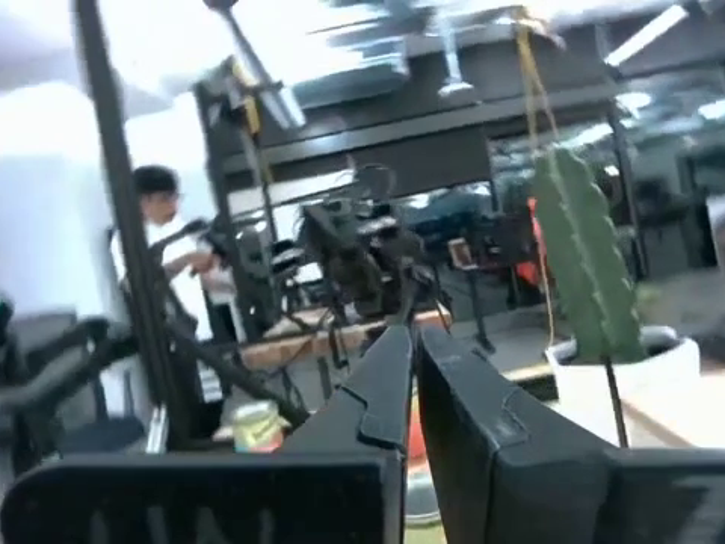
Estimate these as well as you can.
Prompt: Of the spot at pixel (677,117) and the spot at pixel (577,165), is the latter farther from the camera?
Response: Nope.

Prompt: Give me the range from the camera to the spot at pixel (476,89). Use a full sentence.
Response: In this image, the depth of the spot at pixel (476,89) is roughly 5.17 meters.

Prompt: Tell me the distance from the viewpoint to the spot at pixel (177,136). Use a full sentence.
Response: The camera is separated from the spot at pixel (177,136) by 3.99 meters.

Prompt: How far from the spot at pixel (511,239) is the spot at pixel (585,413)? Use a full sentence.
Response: The actual distance between the spot at pixel (585,413) and the spot at pixel (511,239) is close to 4.78 meters.

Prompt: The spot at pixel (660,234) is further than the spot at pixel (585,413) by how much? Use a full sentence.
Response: How much farther the spot at pixel (660,234) is than the spot at pixel (585,413) from the camera: 4.48 meters.

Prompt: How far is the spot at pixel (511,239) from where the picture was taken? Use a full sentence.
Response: The distance between the camera and the spot at pixel (511,239) comes out to 5.03 meters.

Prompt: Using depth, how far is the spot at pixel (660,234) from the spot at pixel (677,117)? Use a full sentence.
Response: The estimated distance from the spot at pixel (677,117) to the spot at pixel (660,234) is 1.20 meters.

